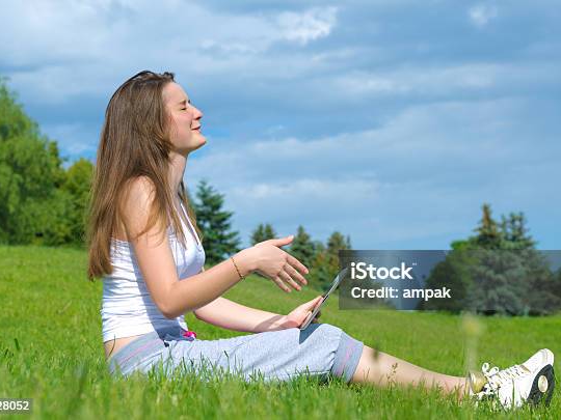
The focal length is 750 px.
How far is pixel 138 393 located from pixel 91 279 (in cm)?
155

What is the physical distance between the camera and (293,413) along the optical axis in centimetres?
288

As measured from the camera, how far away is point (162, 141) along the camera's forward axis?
4329 millimetres

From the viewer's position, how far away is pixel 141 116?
170 inches

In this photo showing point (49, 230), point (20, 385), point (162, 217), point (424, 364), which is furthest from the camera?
point (49, 230)

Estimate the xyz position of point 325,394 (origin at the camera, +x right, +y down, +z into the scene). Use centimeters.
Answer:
(21, 88, 356)

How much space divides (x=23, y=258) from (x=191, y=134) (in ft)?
47.9

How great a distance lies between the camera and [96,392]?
3099mm

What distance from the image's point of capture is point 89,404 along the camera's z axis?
9.00 ft

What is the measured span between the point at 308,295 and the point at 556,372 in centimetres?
1113

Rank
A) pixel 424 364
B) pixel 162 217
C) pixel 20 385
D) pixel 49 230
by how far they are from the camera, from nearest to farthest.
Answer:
pixel 20 385
pixel 162 217
pixel 424 364
pixel 49 230

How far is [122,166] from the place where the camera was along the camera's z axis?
4.22 m

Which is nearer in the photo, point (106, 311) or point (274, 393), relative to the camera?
point (274, 393)

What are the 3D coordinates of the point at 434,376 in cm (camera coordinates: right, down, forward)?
(88, 96, 428)

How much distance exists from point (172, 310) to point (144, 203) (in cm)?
60

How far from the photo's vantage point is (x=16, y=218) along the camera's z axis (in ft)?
149

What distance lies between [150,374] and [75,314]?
8.02m

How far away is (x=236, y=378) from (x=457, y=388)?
1.33 metres

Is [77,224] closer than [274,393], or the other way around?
[274,393]

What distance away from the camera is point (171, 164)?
440 centimetres

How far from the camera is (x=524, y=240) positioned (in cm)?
4286

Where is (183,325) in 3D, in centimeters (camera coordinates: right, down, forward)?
(-59, 70, 456)

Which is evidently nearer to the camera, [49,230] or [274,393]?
[274,393]
